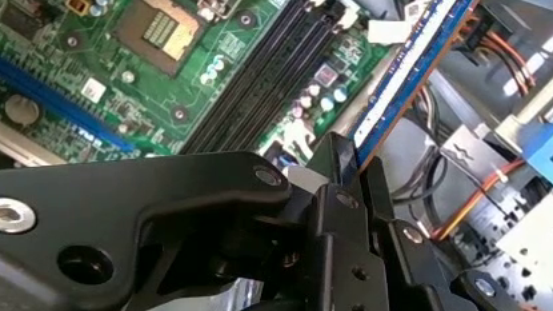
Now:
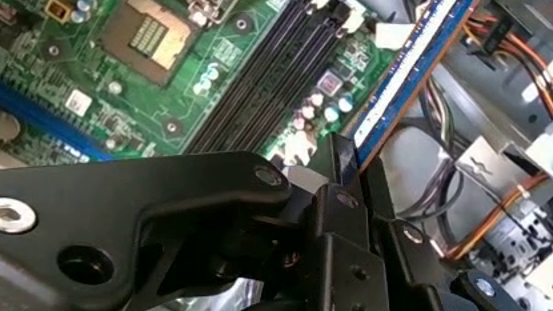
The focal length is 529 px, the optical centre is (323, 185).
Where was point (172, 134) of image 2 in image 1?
[180, 120]
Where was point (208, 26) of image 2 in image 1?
[215, 20]
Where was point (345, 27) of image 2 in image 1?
[341, 23]
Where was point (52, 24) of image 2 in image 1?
[72, 17]
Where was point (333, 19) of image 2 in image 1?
[330, 16]
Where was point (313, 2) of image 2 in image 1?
[312, 0]
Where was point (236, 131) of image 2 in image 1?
[239, 119]
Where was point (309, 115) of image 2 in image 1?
[307, 104]
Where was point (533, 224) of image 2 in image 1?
[514, 210]
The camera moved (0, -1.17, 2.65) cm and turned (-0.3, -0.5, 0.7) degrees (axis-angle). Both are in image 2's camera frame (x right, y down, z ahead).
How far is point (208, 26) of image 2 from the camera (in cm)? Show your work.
In image 1: (215, 20)
Lens distortion: small
With the camera's turn undone = (215, 20) rotated by (0.3, 0.5, -0.7) degrees = (218, 19)
Shift in x = 218 - 208 = 10 px
Pixels from centre = 218 - 323 = -105 px
Depth = (focal length · move right - pixels from centre · move ahead) / shift = (529 · 0 - (-105) · 2.65) / 10 = (0 - (-278.25)) / 10 = 278.25 / 10 = 27.8 cm
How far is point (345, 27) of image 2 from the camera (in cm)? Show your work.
In image 1: (341, 23)
Lens distortion: small
With the camera's turn undone = (341, 23) rotated by (0.3, 0.5, -0.7) degrees = (344, 20)
Shift in y = 20 - 27 = -7 px, too small to triangulate
Depth by eye ≈ 28.0 cm
